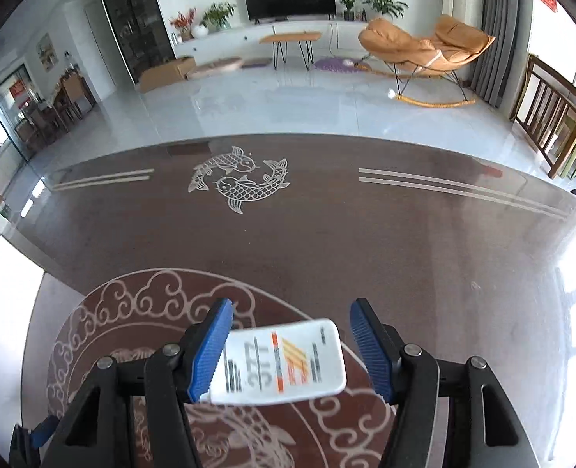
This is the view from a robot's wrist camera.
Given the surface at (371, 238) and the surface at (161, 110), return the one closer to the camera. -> The surface at (371, 238).
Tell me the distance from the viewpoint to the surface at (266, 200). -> 218 millimeters.
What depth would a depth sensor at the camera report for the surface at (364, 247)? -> 181 millimeters.
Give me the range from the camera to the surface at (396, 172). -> 223 millimeters.
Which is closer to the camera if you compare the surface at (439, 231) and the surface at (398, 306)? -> The surface at (398, 306).
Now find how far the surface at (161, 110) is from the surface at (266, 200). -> 2063 millimeters.
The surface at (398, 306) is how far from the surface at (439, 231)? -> 83 millimeters.
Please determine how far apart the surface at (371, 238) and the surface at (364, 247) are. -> 11 millimeters.
